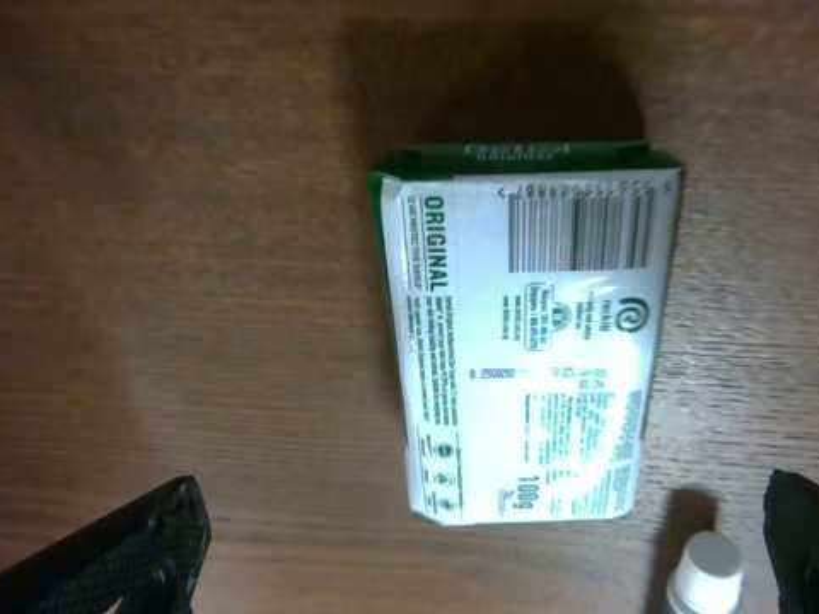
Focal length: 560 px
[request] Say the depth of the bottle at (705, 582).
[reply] roughly 0.157m
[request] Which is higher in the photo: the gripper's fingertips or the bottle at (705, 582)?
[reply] the gripper's fingertips
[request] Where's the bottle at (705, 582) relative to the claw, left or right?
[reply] right
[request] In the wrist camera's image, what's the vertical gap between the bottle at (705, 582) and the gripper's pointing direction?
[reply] down 0.067m
